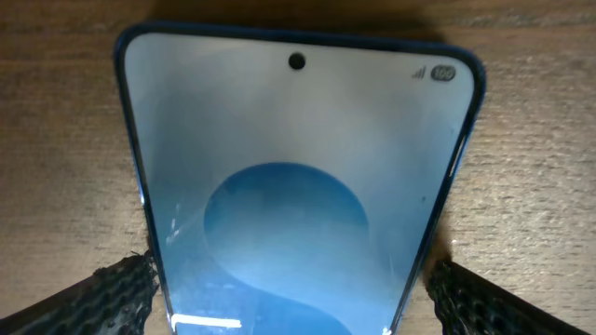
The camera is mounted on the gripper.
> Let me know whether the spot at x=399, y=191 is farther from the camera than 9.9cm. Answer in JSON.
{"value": false}
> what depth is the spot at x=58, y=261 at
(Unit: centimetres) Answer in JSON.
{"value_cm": 10.3}
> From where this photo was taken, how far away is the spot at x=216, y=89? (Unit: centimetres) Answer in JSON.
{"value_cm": 6.0}
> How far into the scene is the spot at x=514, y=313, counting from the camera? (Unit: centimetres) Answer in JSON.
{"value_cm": 6.5}
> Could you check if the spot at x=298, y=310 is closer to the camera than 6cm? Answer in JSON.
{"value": false}
